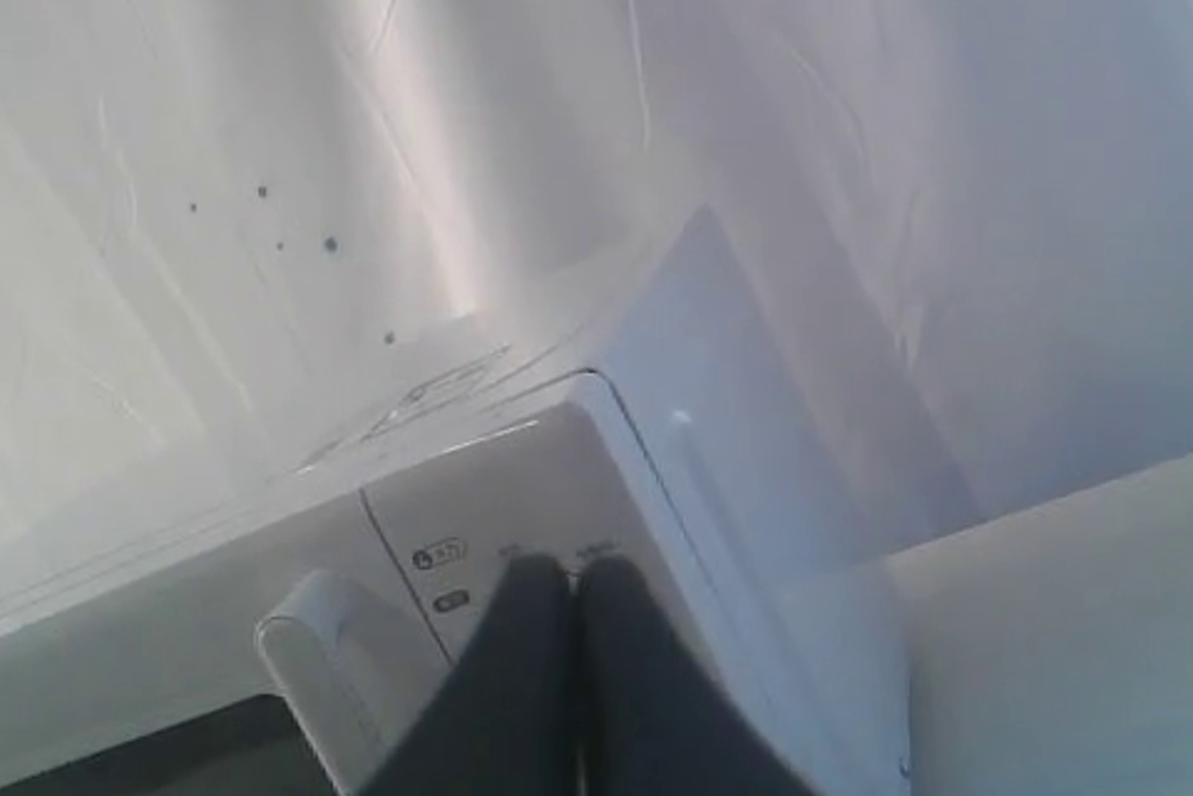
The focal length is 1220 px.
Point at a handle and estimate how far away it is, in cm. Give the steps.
Location: (326, 690)
Edge pixels: (296, 720), (403, 613)
Size in pixels = √((403 − 296)² + (720 − 613)²) = 151 px
True size ≈ 4.6 cm
Distance from the camera = focal length × true size / size in pixels = 1220 × 4.6 / 151 = 37.2 cm
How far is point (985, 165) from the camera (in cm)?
75.0
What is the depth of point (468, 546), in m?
0.385
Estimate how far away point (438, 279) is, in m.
0.848
